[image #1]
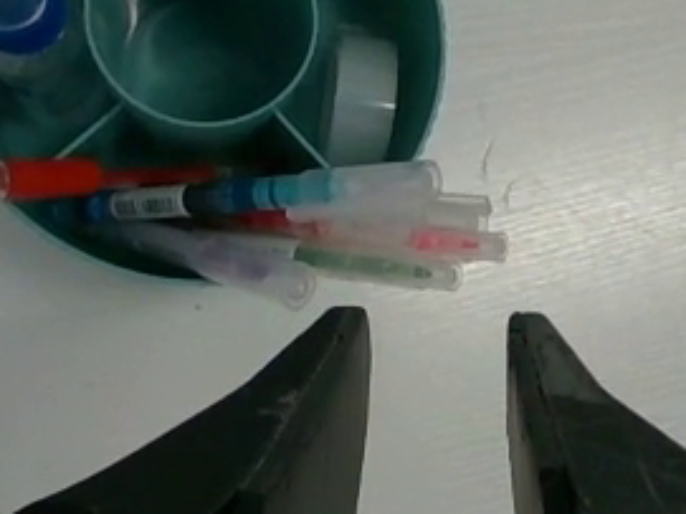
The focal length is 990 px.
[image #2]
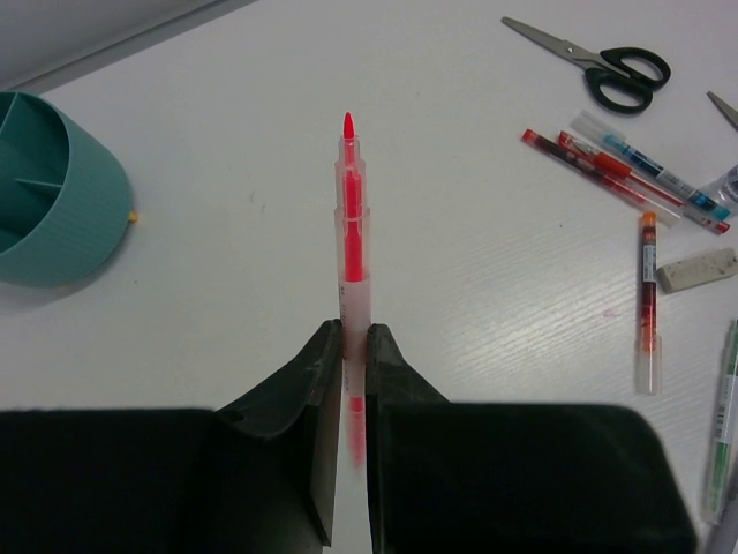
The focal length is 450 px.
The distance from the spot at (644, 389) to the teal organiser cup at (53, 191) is 46.1 centimetres.
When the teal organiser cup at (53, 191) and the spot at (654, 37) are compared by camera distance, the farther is the spot at (654, 37).
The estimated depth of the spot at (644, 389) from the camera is 32.3 centimetres.
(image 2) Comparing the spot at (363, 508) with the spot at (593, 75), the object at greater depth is the spot at (593, 75).
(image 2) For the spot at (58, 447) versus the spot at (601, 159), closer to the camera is the spot at (58, 447).
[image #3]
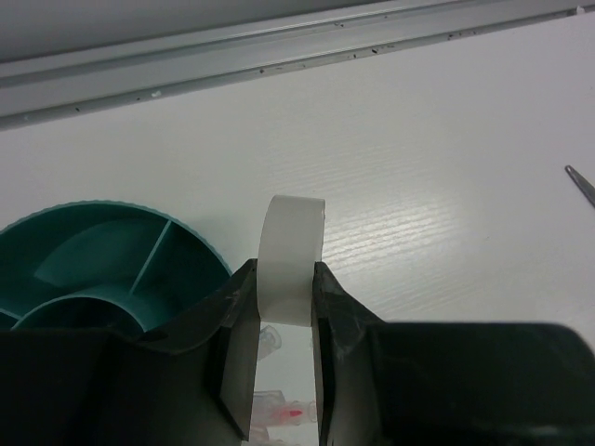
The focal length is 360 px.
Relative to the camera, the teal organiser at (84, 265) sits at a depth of 22.4 centimetres.
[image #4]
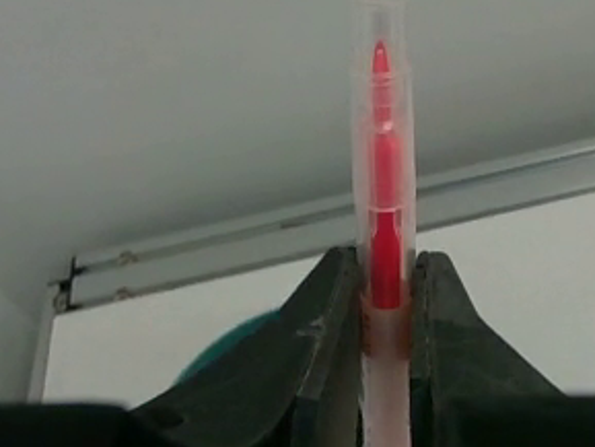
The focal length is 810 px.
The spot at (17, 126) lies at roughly 52.4 centimetres from the camera.
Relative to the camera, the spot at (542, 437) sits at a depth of 3.3 centimetres.
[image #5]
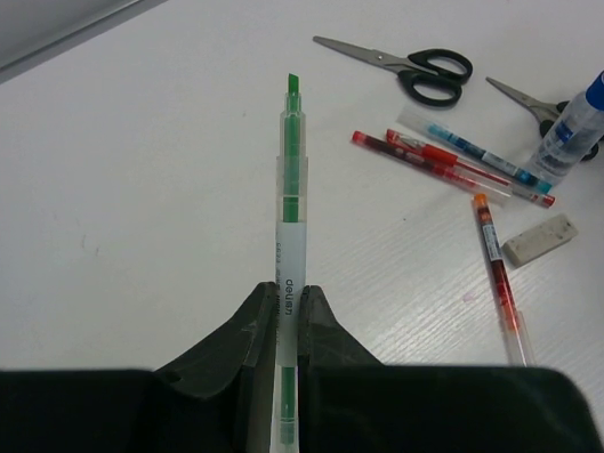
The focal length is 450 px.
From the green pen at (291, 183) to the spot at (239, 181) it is 26.1 centimetres.
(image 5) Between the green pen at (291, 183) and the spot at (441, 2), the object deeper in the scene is the spot at (441, 2).
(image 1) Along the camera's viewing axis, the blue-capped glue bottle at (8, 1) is 23.6 centimetres out.
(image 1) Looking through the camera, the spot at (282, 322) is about 39.7 centimetres away.
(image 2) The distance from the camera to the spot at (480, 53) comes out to 41.8 centimetres.
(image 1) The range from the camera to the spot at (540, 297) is 41.0 centimetres.
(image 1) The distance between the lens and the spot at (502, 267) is 40.8 centimetres.
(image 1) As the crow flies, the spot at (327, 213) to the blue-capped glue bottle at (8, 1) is 9.3 centimetres.
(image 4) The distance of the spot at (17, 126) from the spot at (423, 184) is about 26.0 centimetres.
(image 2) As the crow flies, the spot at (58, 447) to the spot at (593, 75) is 46.1 centimetres.
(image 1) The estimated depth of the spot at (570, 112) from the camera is 41.3 centimetres.
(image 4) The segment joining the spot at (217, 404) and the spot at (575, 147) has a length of 48.7 centimetres.
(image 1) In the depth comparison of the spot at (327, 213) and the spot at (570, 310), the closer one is the spot at (327, 213).
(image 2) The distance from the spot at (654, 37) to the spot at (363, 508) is 47.0 centimetres.
